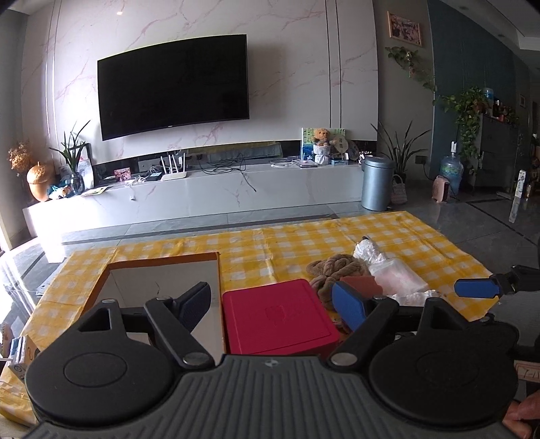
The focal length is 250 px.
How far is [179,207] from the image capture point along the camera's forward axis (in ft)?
5.91

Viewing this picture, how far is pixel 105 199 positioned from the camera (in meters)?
1.66

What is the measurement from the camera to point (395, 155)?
193.5 cm

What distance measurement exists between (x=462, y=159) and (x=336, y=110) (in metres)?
1.67

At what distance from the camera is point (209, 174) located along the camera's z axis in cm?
177.0

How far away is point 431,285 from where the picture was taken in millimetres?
463

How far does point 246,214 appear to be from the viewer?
1852 mm

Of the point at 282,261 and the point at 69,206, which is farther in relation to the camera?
the point at 69,206

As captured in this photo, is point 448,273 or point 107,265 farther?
point 448,273

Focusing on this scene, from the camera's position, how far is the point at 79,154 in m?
1.57

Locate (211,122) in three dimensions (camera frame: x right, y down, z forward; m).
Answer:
(-0.470, -0.810, 1.821)

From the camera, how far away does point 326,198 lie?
1.99 m

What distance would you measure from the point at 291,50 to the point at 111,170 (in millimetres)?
1811

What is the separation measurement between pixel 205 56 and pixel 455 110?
97.43 inches

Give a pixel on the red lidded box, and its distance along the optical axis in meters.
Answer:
[280, 317], 0.276 meters

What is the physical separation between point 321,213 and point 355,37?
1.61 meters

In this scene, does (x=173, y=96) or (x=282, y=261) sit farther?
(x=173, y=96)

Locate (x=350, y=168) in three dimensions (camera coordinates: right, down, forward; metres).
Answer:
(0.634, -0.467, 1.928)

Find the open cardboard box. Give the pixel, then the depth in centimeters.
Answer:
(162, 270), 40.1 centimeters
